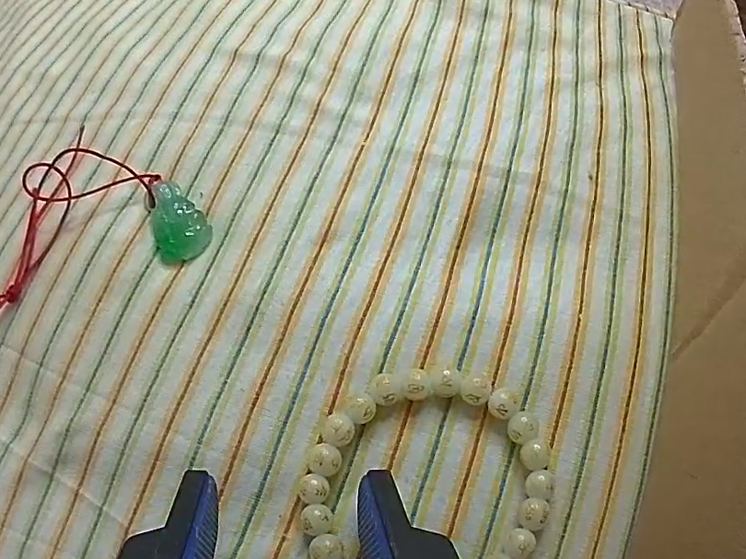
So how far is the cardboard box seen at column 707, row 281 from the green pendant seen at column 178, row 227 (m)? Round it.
Approximately 0.14m.
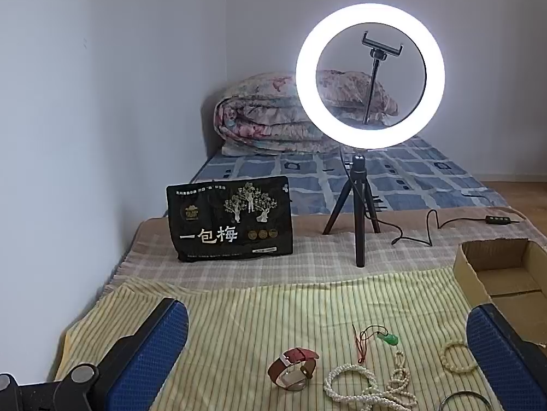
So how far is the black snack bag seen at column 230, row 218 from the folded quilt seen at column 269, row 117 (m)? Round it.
Approximately 0.76m.
